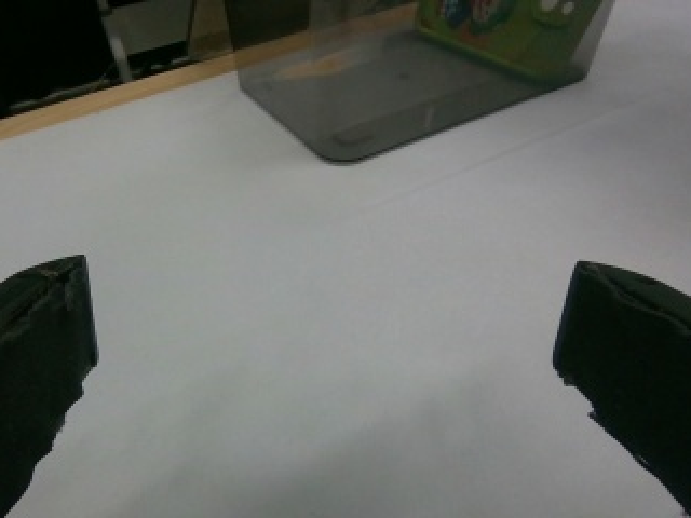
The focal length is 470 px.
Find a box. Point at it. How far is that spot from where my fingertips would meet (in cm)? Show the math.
Where the fingertips would meet: at (320, 290), depth: about 11.4 cm
Box: at (370, 72), depth: about 25.3 cm
Ahead = object depth - fingertip depth = 25.3 - 11.4 = 13.9 cm
Right of the fingertips: about 3.9 cm
Down from the fingertips: about -10.9 cm
Distance = sqrt(ahead^2 + right^2 + down^2) = sqrt(13.9^2 + 3.9^2 + (-10.9)^2) = 18.1 cm
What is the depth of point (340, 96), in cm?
26.0
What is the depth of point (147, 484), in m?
0.159
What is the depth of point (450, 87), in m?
0.284
